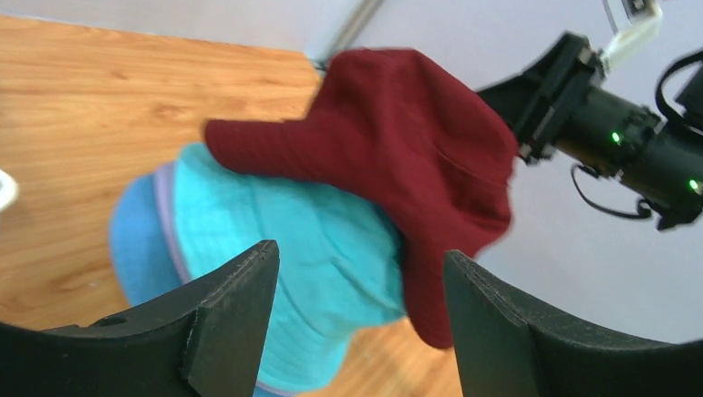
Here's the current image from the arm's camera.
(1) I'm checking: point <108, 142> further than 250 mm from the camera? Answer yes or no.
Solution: Yes
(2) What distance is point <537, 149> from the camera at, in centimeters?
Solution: 30.6 cm
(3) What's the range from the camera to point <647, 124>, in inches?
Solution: 10.8 in
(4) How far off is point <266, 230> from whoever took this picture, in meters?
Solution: 0.245 m
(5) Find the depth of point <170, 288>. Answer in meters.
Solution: 0.239 m
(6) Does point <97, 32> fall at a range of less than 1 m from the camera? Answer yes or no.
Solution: Yes
